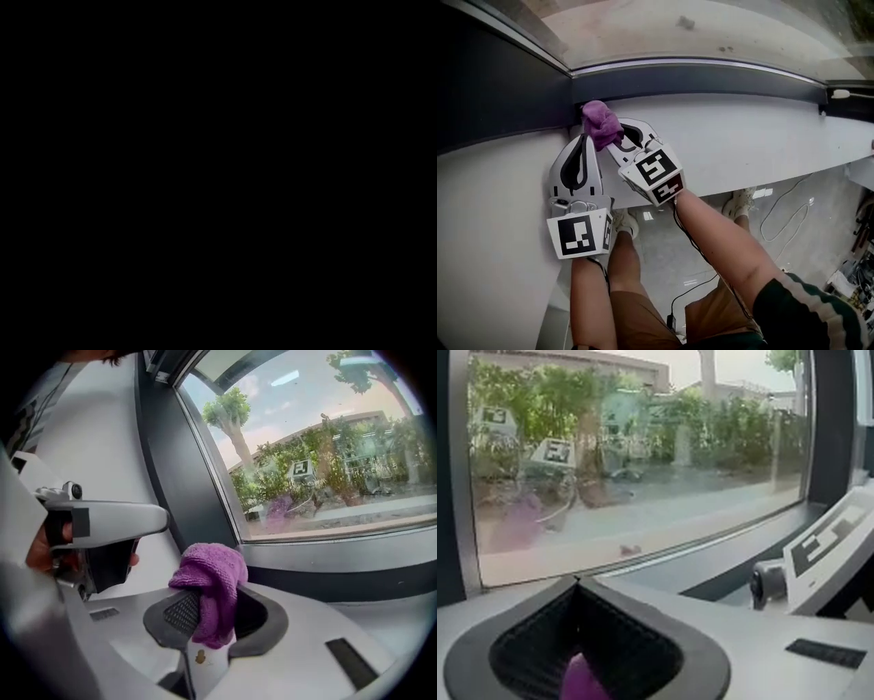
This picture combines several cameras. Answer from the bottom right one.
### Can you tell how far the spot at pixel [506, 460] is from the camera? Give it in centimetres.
The depth of the spot at pixel [506, 460] is 19.8 centimetres.

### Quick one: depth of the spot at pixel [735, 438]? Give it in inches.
The camera sees the spot at pixel [735, 438] at a depth of 17.3 inches.

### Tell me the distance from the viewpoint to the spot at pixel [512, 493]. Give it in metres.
Measured from the camera, the spot at pixel [512, 493] is 0.215 metres away.

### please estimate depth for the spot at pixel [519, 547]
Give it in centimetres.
The spot at pixel [519, 547] appears at a camera distance of 23.9 centimetres.

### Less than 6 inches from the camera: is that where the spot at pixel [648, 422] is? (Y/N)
N.

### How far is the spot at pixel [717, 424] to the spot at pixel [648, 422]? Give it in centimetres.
The estimated distance from the spot at pixel [648, 422] to the spot at pixel [717, 424] is 15.2 centimetres.

